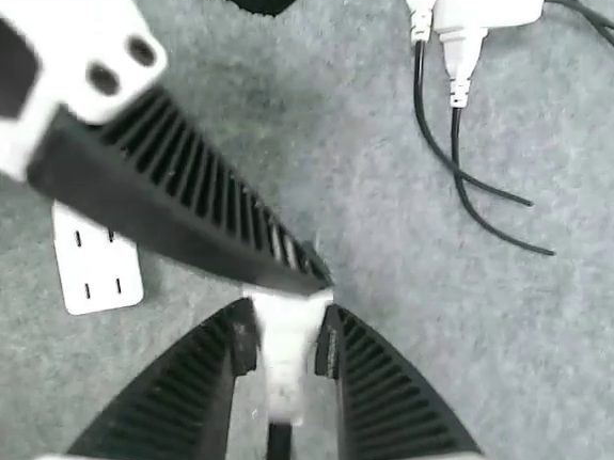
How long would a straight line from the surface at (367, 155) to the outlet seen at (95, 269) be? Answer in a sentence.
The surface at (367, 155) and the outlet seen at (95, 269) are 15.1 cm apart.
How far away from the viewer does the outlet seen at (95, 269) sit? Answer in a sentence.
The distance from the camera to the outlet seen at (95, 269) is 20.8 cm.
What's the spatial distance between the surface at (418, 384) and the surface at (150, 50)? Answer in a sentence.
Measured in 3D, the distance from the surface at (418, 384) to the surface at (150, 50) is 8.4 cm.
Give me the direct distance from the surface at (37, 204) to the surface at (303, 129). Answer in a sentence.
distance from the surface at (37, 204) to the surface at (303, 129) is roughly 13.2 cm
